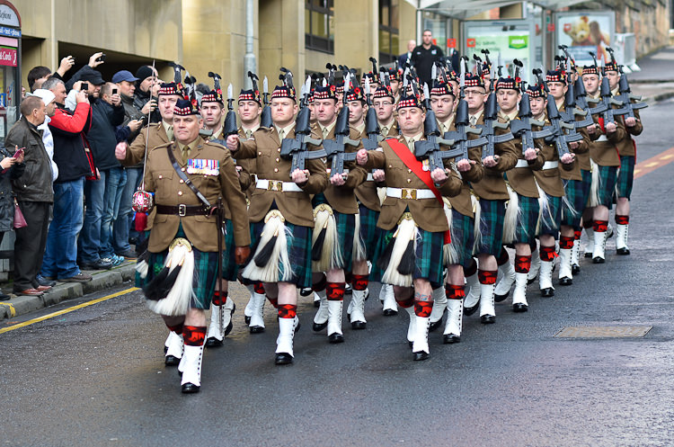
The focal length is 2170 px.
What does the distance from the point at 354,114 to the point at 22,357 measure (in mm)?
4528

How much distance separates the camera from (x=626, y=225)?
24550mm

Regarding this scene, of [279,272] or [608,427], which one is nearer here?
[608,427]

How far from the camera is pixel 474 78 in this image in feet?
60.7

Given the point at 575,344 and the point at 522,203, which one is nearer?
the point at 575,344

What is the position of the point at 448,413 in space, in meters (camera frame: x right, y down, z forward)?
(0.64, 1.08, 12.35)

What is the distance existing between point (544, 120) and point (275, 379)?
21.3 feet

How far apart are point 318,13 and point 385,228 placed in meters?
37.3

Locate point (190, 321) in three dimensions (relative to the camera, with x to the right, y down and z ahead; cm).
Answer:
(-93, 62, 1377)

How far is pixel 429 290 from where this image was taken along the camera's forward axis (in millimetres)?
15497

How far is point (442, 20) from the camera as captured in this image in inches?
2009

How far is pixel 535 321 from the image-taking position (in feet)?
57.6

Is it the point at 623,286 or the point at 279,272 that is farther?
the point at 623,286

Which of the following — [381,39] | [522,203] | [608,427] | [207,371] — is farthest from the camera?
[381,39]

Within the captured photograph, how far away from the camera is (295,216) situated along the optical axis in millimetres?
15958

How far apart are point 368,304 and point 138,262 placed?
17.5 ft

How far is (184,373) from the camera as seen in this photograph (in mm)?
13630

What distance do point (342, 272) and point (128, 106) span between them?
26.7 ft

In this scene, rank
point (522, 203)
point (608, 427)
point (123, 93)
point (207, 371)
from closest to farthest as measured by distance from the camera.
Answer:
point (608, 427), point (207, 371), point (522, 203), point (123, 93)

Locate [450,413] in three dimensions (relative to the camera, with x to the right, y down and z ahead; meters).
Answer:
(0.65, 1.08, 12.34)

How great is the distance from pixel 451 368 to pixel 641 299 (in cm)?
475

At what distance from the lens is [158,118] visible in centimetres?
2276

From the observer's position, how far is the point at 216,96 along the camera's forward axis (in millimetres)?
17357
